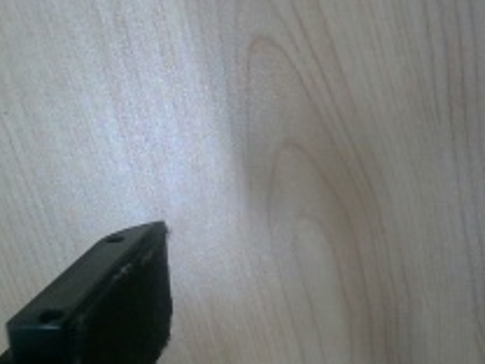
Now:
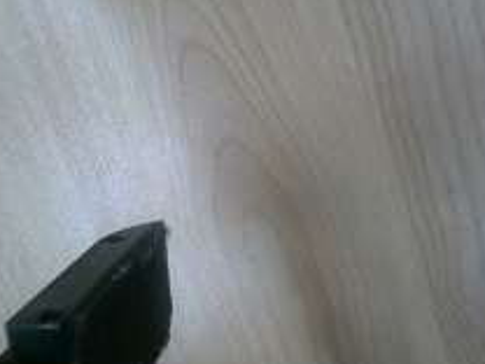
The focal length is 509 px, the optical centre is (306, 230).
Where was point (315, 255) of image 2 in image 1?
[363, 265]
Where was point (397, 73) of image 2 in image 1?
[472, 90]
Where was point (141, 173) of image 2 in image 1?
[197, 167]
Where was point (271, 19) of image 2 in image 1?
[348, 20]
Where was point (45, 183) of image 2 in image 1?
[101, 166]
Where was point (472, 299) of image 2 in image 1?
out of view
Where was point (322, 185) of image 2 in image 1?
[379, 197]
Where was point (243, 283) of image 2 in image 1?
[288, 285]
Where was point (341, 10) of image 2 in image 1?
[422, 17]
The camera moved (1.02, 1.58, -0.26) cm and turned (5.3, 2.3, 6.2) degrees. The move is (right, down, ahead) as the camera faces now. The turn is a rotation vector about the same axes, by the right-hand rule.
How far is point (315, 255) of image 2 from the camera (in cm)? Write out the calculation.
In image 1: (363, 265)
Lens distortion: small
Without the rotation = (363, 265) rotated by (-5.3, -2.3, -6.2) degrees = (349, 307)
Parallax in y = 307 - 255 = 52 px
Pixels from centre = 307 - 230 = 77 px
Depth = (focal length * move down - pixels from centre * move ahead) / parallax = (509 * 1.58 - 77 * (-0.26)) / 52 = (804.22 - (-20.02)) / 52 = 824.24 / 52 = 15.9 cm
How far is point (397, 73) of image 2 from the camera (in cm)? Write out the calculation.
In image 1: (472, 90)
Lens distortion: small
Without the rotation = (472, 90) rotated by (-5.3, -2.3, -6.2) degrees = (433, 125)
Parallax in y = 125 - 73 = 52 px
Pixels from centre = 125 - 230 = -105 px
Depth = (focal length * move down - pixels from centre * move ahead) / parallax = (509 * 1.58 - (-105) * (-0.26)) / 52 = (804.22 - 27.3) / 52 = 776.92 / 52 = 14.9 cm
